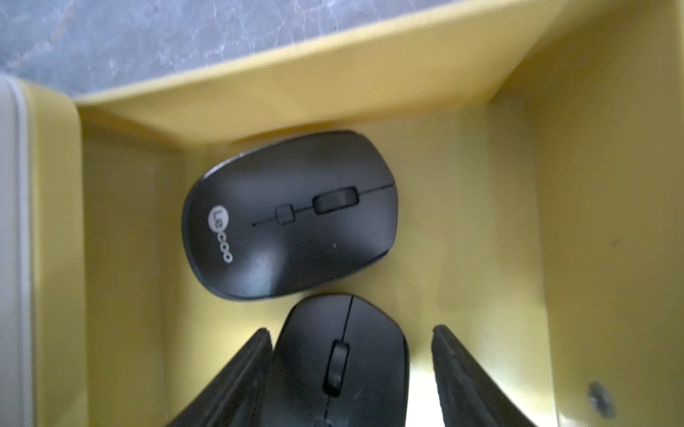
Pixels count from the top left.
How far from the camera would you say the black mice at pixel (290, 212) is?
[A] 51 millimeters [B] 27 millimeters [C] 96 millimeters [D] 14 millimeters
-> [C] 96 millimeters
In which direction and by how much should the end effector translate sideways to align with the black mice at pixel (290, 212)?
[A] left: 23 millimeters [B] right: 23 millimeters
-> [A] left: 23 millimeters
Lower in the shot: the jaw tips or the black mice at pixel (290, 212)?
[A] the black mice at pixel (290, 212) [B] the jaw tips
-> [B] the jaw tips
